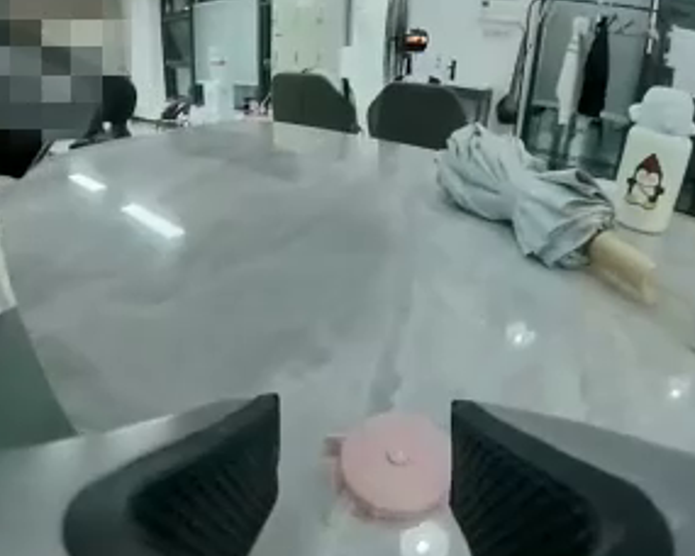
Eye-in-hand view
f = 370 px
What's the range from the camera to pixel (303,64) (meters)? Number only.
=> 3.067
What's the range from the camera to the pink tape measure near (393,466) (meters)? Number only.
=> 0.163
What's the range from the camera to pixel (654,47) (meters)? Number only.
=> 1.923
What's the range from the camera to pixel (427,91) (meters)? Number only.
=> 1.320
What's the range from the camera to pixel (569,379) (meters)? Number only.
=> 0.209
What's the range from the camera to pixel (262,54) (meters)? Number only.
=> 4.016
